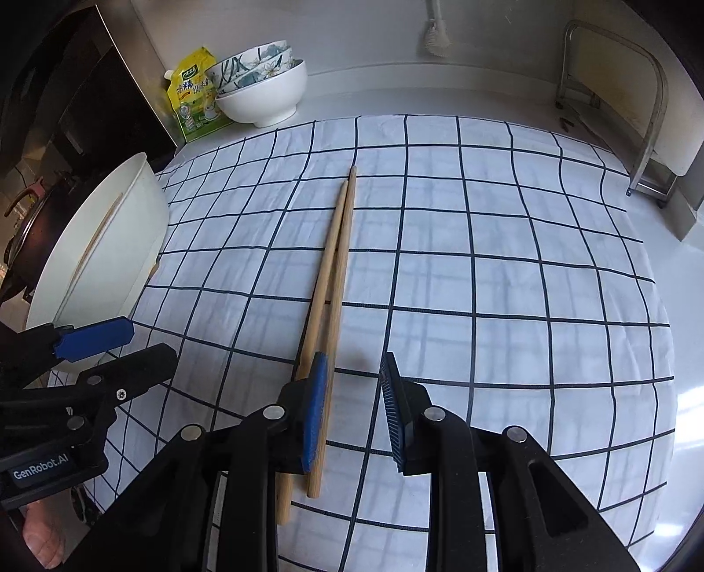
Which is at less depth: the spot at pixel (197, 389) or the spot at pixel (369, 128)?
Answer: The spot at pixel (197, 389) is closer to the camera.
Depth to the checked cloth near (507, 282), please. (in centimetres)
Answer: Maybe 14.2 cm.
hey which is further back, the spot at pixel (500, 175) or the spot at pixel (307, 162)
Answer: The spot at pixel (307, 162) lies farther out.
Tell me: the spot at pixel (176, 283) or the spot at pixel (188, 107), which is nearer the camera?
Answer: The spot at pixel (176, 283), it seems.
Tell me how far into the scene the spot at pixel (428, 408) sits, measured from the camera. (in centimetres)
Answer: Depth: 7.9 cm.
